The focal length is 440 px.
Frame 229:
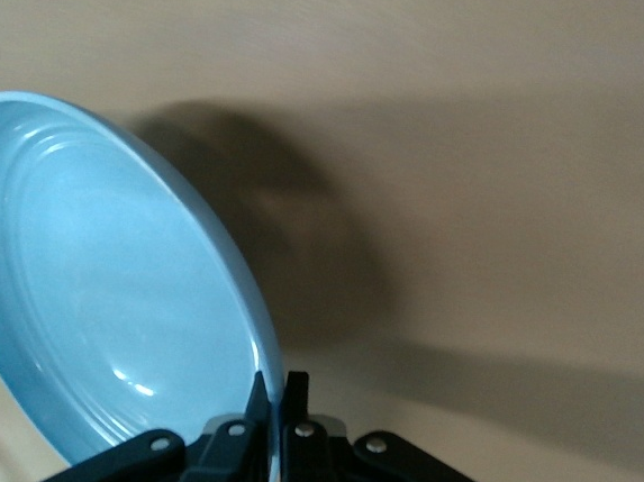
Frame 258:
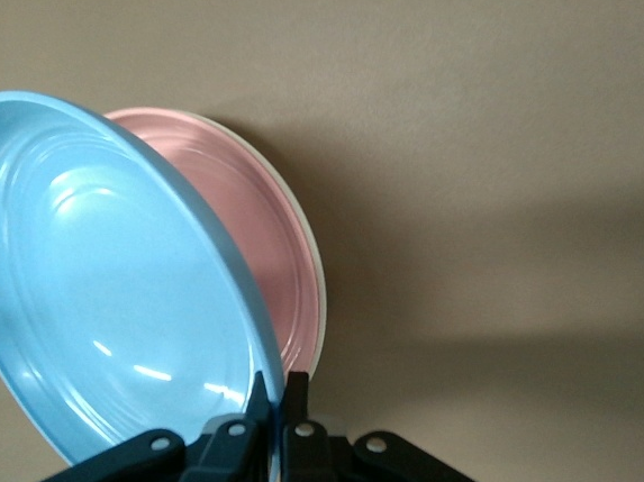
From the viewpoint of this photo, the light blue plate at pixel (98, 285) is 206 millimetres away.
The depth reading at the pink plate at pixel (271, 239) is 225 millimetres.
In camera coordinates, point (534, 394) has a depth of 214 millimetres.
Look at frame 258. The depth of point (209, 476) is 92 millimetres.
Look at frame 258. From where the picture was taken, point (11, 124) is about 167 millimetres away.
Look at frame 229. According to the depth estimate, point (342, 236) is 165 millimetres from the camera.
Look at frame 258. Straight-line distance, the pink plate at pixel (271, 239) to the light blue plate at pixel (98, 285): 87 millimetres.
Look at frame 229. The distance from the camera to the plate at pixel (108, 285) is 194 millimetres.
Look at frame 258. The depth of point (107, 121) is 149 millimetres.
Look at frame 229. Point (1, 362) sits 229 millimetres from the camera.
